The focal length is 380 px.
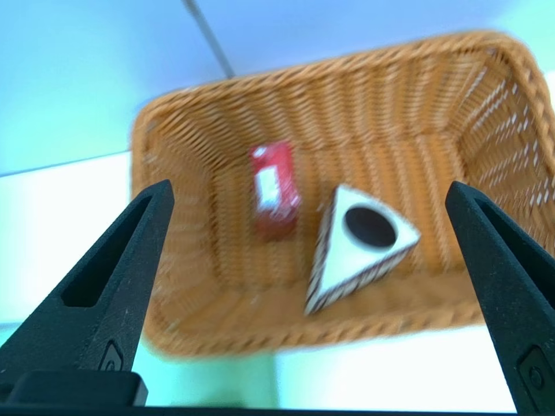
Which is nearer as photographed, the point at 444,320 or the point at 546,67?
the point at 444,320

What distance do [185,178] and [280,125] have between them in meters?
0.09

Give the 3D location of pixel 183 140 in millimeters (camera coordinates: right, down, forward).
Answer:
(-80, -58, 318)

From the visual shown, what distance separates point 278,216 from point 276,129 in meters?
0.10

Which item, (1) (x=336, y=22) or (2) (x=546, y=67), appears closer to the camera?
(1) (x=336, y=22)

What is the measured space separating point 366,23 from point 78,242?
1.099ft

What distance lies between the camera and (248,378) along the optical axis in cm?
32.0

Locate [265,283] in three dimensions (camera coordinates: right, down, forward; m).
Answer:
(-0.010, 0.065, 0.322)

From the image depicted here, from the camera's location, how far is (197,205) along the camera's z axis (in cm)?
33.4

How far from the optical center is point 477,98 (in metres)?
0.29

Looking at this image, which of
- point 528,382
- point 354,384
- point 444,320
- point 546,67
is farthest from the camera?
point 546,67

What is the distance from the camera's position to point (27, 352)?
6.2cm

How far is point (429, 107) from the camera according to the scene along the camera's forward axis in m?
0.31

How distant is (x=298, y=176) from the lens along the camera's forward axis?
342 mm

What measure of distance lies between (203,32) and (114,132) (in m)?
0.16

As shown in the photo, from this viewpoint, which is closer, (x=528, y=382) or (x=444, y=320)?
(x=528, y=382)

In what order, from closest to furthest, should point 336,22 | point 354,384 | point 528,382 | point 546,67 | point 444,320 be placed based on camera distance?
point 528,382, point 444,320, point 336,22, point 354,384, point 546,67

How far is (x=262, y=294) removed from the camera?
307mm

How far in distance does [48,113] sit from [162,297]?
0.602 ft

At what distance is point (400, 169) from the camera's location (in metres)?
0.33

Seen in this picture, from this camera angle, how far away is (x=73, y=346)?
0.06 meters

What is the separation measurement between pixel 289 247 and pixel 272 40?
166 millimetres

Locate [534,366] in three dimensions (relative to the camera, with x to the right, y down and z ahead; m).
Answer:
(0.051, 0.032, 0.074)
